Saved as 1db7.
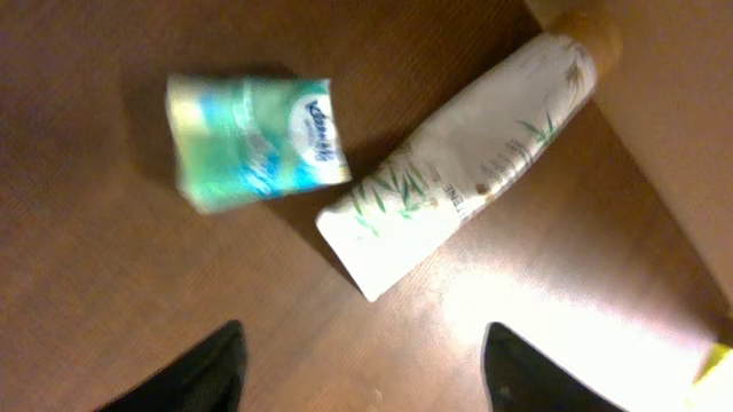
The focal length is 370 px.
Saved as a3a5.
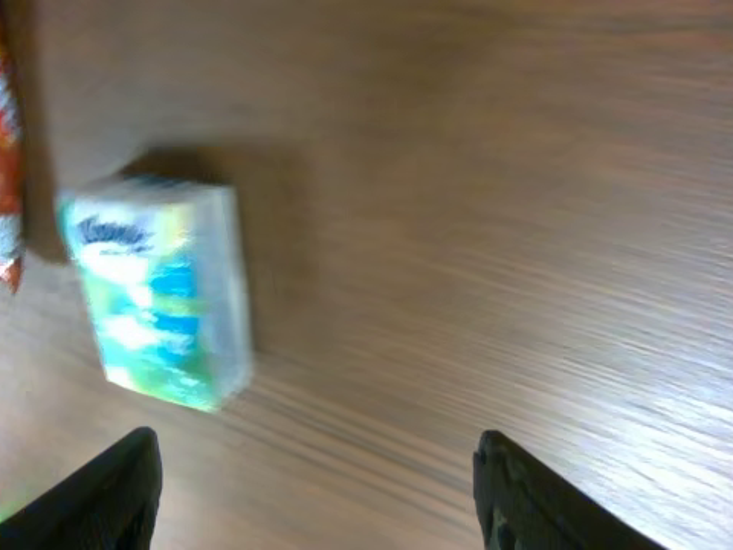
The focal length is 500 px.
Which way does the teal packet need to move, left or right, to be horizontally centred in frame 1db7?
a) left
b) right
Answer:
b
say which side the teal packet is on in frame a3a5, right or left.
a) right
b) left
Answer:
b
